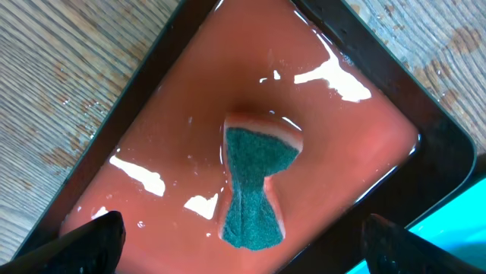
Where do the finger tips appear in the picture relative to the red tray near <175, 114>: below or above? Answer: below
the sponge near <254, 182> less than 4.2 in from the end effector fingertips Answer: yes
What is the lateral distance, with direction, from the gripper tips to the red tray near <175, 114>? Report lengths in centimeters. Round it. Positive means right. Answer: -5
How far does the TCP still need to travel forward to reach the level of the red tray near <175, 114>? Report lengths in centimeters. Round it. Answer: 9
